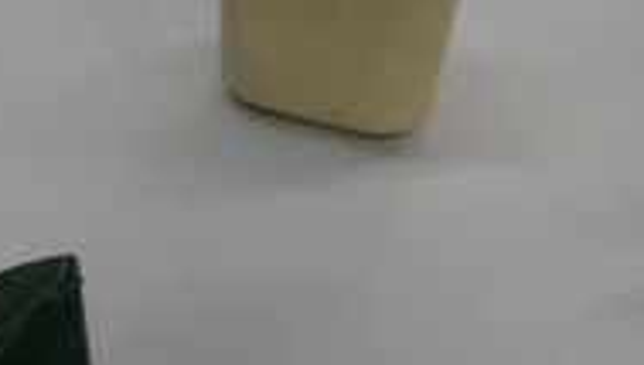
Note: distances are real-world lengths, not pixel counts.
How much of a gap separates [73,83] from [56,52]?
0.99 inches

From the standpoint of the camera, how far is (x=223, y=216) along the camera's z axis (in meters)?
0.248

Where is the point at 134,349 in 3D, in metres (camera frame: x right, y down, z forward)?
(-0.051, 0.046, 0.202)

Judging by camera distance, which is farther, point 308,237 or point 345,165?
point 345,165

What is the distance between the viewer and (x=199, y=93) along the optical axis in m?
0.304

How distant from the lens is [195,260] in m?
0.231

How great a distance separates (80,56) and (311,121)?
0.346 feet

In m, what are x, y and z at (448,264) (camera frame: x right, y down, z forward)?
(0.042, 0.027, 0.242)

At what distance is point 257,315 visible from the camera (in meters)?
0.216

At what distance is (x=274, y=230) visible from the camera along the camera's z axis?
0.246m

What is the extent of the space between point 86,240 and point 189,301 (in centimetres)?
4.1

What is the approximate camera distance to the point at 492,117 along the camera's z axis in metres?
0.315

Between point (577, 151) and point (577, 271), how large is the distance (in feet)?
0.239

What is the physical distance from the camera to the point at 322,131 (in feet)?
0.962

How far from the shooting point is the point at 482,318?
0.225 meters

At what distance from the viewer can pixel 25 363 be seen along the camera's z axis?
0.245 feet

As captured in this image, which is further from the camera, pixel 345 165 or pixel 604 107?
pixel 604 107

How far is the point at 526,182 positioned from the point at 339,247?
0.085 m

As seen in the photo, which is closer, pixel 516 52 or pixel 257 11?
pixel 257 11

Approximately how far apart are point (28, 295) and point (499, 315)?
0.173m

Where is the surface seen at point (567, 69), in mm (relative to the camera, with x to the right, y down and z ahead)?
(118, -54, 357)

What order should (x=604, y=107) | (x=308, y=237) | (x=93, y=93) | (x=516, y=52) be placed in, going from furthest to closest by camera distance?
(x=516, y=52) > (x=604, y=107) > (x=93, y=93) > (x=308, y=237)

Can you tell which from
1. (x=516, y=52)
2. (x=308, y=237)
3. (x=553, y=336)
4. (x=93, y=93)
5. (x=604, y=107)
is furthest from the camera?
(x=516, y=52)
